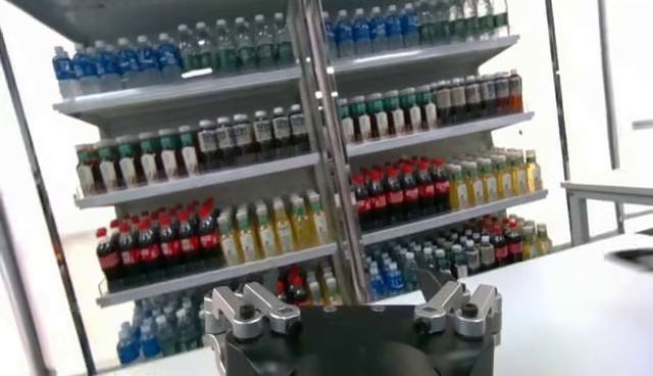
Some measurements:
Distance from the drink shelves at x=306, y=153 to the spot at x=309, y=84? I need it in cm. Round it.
Around 26 centimeters.
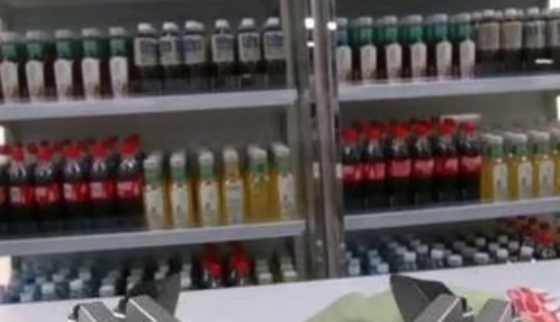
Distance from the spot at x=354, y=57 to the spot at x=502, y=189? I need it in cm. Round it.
Around 57 centimeters.
